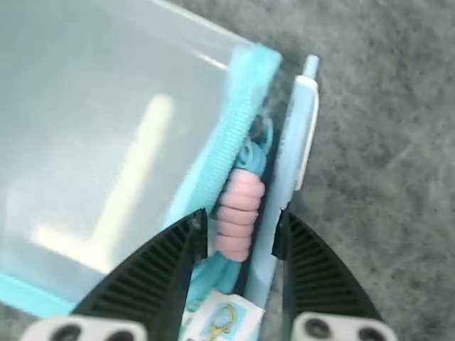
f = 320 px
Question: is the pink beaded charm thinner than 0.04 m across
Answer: yes

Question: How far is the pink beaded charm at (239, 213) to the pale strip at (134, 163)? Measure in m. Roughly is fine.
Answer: roughly 0.05 m

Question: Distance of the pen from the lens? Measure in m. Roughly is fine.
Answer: roughly 0.14 m

